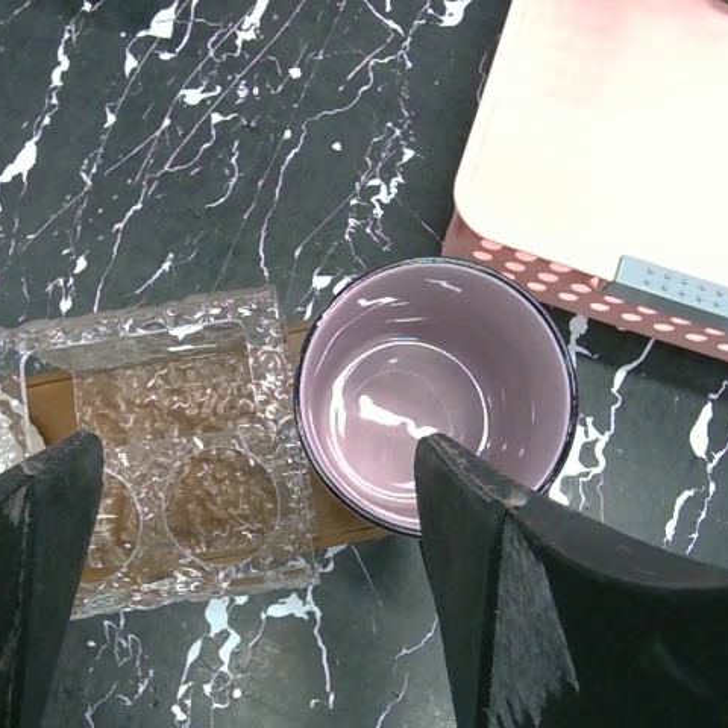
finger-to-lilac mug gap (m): 0.148
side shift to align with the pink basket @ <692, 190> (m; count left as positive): -0.212
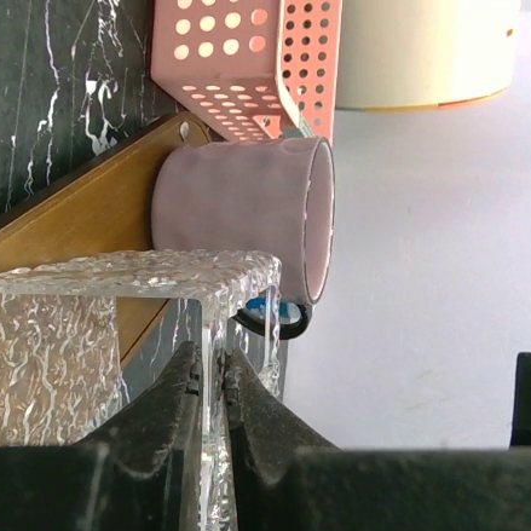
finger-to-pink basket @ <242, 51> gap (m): 0.209
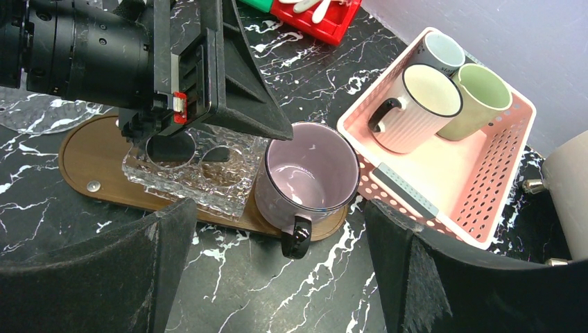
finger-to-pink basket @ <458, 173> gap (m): 0.404
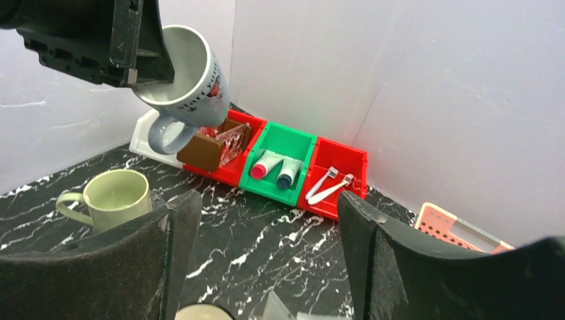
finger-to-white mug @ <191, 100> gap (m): 0.114
